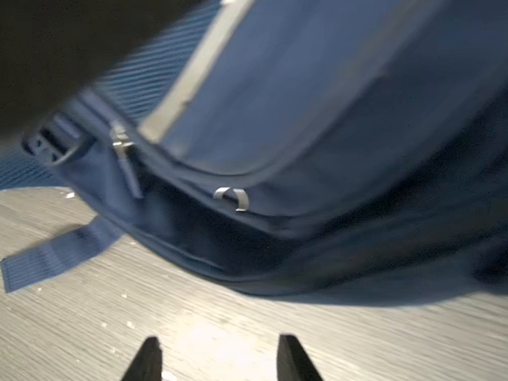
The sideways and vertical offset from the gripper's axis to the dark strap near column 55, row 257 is 13cm left and 9cm down.
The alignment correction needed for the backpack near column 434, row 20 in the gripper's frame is 6cm right and 8cm up.
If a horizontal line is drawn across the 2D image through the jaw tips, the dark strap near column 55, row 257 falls above it.
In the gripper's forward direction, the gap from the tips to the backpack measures 5cm.
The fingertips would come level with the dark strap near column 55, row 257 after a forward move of 13cm.
